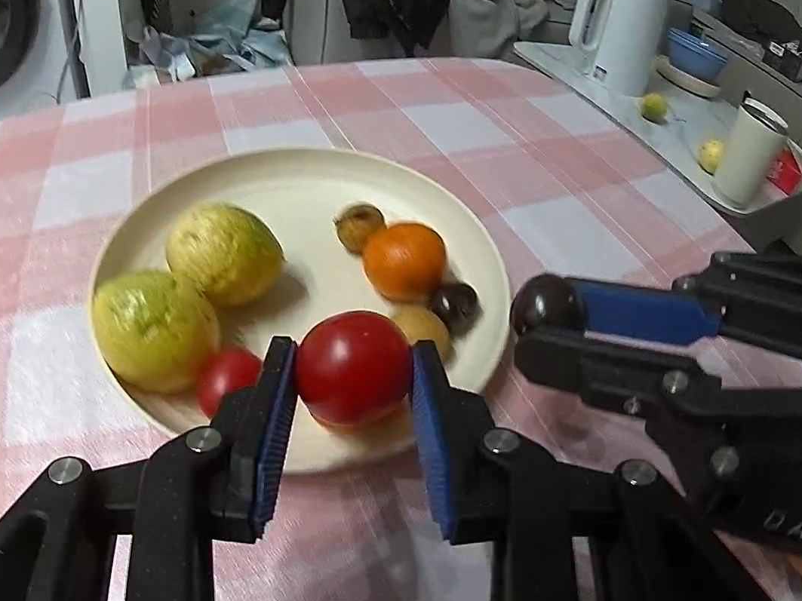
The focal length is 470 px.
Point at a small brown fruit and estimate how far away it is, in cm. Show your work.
Position in the image: (360, 225)
Opposite edges: (341, 244), (373, 205)
Span in the image = √((373 − 341)² + (244 − 205)²) = 50 px
Actual span ≈ 3.1 cm
Distance from the camera = focal length × actual span ÷ span in the image = 470 × 3.1 ÷ 50 = 29.1 cm
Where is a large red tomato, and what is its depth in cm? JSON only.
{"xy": [354, 366], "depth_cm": 11.8}
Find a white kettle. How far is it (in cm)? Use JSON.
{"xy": [622, 19], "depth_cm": 80.4}
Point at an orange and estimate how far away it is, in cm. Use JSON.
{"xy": [405, 261], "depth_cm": 25.0}
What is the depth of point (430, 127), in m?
0.443
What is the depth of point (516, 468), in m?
0.070
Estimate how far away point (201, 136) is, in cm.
41.0
